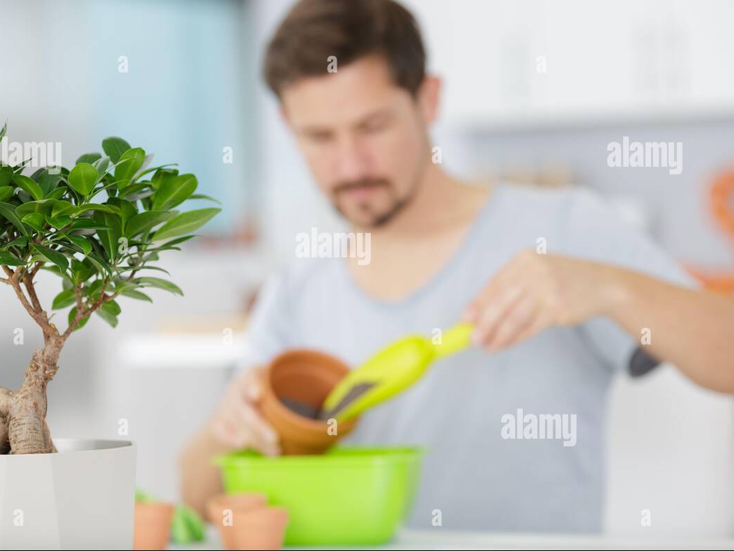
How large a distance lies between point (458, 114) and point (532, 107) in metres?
0.29

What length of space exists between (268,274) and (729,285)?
171cm

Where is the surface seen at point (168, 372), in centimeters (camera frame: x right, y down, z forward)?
(-54, 26, 261)

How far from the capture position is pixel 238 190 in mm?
4133

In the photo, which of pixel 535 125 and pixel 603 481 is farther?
pixel 535 125

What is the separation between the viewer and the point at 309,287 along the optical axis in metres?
1.64

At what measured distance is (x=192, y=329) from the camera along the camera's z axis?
2674 millimetres

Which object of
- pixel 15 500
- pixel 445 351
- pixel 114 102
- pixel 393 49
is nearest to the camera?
pixel 15 500

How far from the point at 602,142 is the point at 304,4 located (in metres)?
2.54

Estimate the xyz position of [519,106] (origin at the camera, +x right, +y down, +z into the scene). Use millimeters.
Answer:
(579, -642, 3705)

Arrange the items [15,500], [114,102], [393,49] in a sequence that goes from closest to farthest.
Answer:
[15,500] < [393,49] < [114,102]

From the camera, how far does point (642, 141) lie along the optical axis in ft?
12.2

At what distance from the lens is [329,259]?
1640mm

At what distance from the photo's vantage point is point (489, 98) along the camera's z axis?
148 inches

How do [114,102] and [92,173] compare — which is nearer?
[92,173]

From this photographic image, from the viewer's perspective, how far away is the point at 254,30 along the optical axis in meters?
4.13

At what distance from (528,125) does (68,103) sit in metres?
1.73

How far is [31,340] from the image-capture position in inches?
118

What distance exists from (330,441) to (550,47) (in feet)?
9.69

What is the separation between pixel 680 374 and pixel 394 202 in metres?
0.50

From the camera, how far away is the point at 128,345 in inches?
109

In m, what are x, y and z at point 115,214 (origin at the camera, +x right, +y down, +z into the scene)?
(-0.15, -0.04, 0.57)

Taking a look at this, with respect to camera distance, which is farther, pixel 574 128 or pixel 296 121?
pixel 574 128
